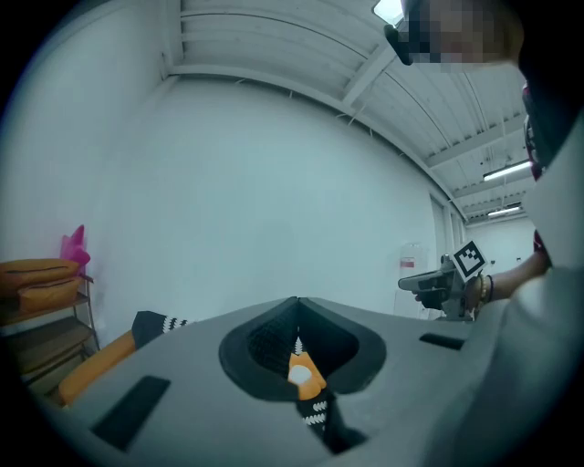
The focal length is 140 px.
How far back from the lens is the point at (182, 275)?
Approx. 65.0 cm
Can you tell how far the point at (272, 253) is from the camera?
Approx. 84.9 cm
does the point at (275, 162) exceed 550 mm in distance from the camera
Yes
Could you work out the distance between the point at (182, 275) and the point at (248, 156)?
Approx. 88.9 cm
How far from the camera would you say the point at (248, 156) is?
Approx. 89.6 cm
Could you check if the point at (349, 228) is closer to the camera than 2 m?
Yes
